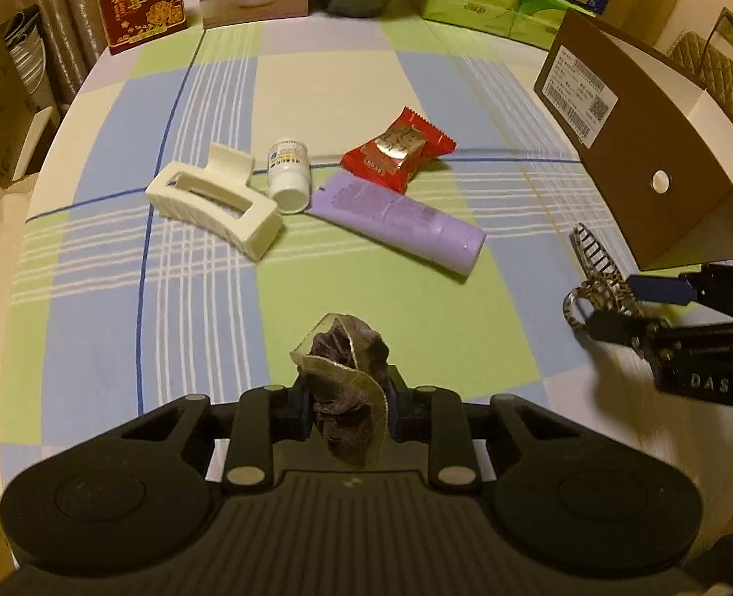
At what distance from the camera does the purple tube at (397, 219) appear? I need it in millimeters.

Its depth is about 198 millimeters.

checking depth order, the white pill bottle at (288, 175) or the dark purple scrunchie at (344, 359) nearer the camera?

the dark purple scrunchie

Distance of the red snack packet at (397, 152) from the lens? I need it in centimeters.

It's roughly 22.1 centimeters from the lens.

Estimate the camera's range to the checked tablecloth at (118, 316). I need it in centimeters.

Approximately 17.0 centimeters.

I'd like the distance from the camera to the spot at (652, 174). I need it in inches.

Roughly 8.0 inches from the viewpoint.

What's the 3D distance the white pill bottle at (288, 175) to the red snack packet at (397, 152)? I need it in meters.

Approximately 0.073 meters.

